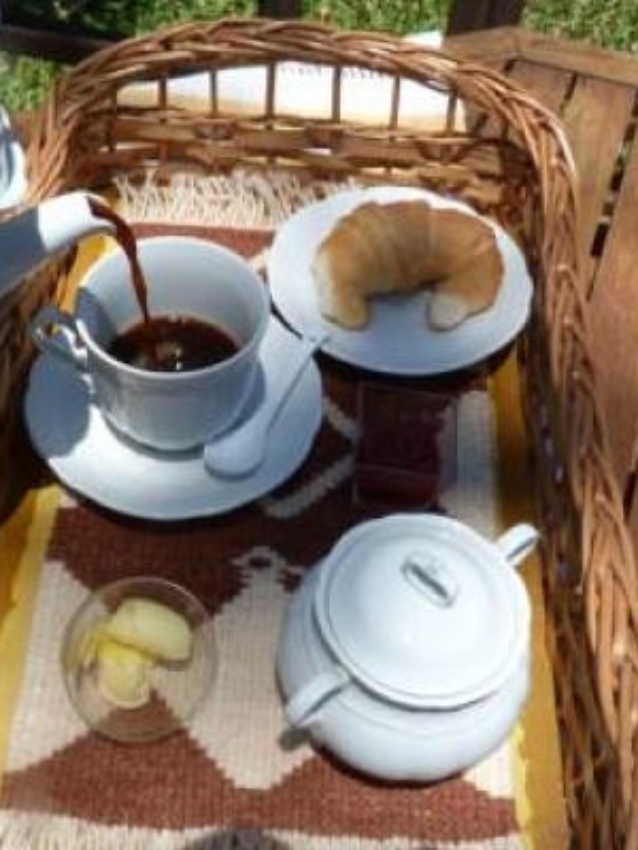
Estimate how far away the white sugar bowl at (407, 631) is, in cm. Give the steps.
Opposite edges: (407, 513), (407, 783)
Physical size ~ 14.2 cm
Size in the image = 783 - 513 = 270 px
Focal length ~ 1250 px
Distance from the camera = focal length * physical size / size in the image = 1250 * 14.2 / 270 = 65.7 cm
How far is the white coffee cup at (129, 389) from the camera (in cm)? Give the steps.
Opposite edges: (96, 262), (240, 418)
Physical size ~ 13.6 cm
Size in the image = sqrt((240 - 96)**2 + (418 - 262)**2) = 212 px
Distance from the camera = focal length * physical size / size in the image = 1250 * 13.6 / 212 = 80.2 cm
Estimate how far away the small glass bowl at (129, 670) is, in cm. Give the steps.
Opposite edges: (138, 576), (138, 743)
Physical size ~ 9.8 cm
Size in the image = 743 - 576 = 167 px
Distance from the camera = focal length * physical size / size in the image = 1250 * 9.8 / 167 = 73.4 cm
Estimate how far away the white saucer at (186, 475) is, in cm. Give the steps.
Opposite edges: (30, 442), (322, 401)
Physical size ~ 19.0 cm
Size in the image = sqrt((322 - 30)**2 + (442 - 401)**2) = 295 px
Distance from the camera = focal length * physical size / size in the image = 1250 * 19.0 / 295 = 80.5 cm
